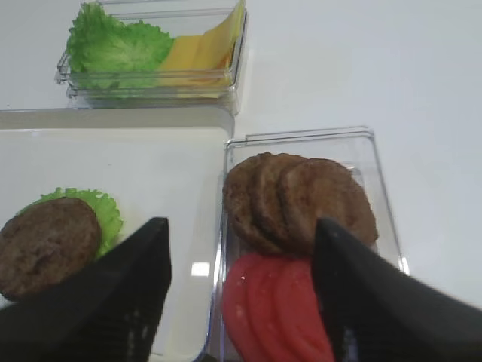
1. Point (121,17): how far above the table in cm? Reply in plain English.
Its height is 4.3 centimeters.
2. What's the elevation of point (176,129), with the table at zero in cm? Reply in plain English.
Its height is 0.0 centimeters.
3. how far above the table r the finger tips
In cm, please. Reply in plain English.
The drop is 19.8 centimeters.
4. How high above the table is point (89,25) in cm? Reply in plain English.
Its height is 7.1 centimeters.
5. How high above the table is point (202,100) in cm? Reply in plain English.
Its height is 2.7 centimeters.
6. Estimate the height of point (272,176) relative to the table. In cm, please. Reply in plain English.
Its height is 5.7 centimeters.
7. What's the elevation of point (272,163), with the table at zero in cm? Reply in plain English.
It's 5.7 centimeters up.
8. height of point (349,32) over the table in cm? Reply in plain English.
It's 0.0 centimeters up.
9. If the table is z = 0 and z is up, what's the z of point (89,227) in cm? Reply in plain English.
It's 4.1 centimeters up.
